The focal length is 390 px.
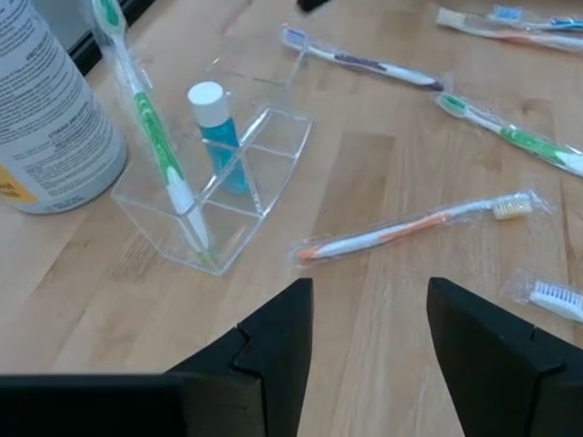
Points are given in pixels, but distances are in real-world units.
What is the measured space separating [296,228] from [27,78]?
0.20m

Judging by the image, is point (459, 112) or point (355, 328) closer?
point (355, 328)

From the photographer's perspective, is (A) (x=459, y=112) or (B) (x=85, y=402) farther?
(A) (x=459, y=112)

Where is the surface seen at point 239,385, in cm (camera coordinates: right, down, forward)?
(-0.7, 2.2, 5.3)

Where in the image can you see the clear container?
(214,182)

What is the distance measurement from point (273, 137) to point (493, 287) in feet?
0.74

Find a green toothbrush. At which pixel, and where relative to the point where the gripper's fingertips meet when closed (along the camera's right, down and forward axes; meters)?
[148,121], offset (-0.111, -0.081, 0.152)

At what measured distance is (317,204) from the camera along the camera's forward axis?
319 millimetres

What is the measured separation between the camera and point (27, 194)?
322mm

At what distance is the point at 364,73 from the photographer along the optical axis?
40.7 centimetres

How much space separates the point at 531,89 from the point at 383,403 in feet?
1.08

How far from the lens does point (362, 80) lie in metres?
0.40

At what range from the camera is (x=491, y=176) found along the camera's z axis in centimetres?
31.2

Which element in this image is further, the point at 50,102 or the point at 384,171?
the point at 384,171

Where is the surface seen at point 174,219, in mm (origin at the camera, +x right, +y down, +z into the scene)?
(-93, 1, 329)

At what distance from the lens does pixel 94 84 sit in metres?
0.45

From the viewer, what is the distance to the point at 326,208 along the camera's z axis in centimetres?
31.6

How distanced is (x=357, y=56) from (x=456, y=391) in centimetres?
40.3

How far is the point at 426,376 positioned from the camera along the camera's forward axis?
23.4 cm
